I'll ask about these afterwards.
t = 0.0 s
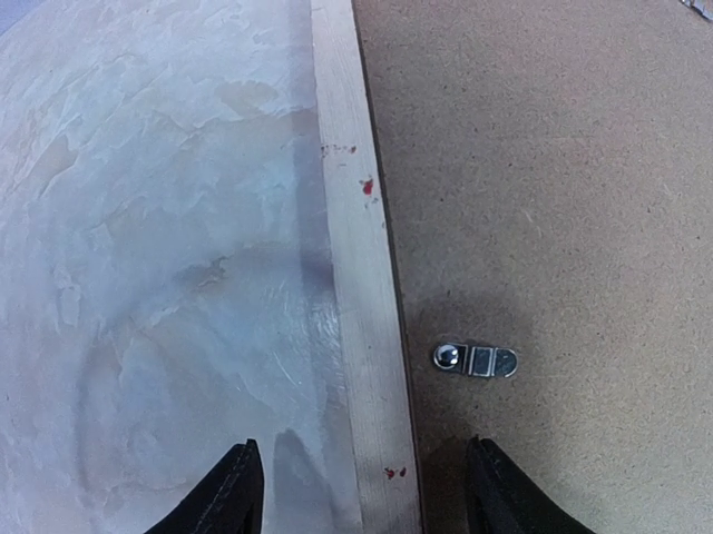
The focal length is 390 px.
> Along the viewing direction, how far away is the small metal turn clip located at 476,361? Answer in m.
0.100
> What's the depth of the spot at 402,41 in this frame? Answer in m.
0.122
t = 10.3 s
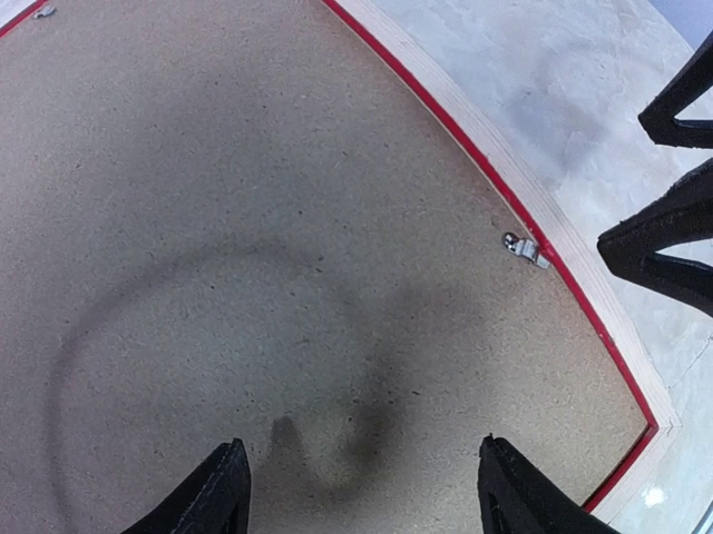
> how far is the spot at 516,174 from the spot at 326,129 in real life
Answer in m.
0.080
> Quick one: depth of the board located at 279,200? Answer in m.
0.147
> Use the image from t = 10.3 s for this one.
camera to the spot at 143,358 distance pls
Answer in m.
0.128
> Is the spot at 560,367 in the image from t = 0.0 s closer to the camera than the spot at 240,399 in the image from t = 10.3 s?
Yes.
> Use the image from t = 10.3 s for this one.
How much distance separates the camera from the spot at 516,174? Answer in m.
0.150
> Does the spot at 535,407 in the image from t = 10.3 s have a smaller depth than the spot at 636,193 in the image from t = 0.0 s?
No.
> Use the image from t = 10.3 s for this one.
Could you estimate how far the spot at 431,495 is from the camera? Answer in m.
0.128
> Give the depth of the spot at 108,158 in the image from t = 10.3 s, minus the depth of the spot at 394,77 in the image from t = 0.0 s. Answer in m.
0.024
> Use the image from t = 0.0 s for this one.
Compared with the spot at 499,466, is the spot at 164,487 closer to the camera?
No.
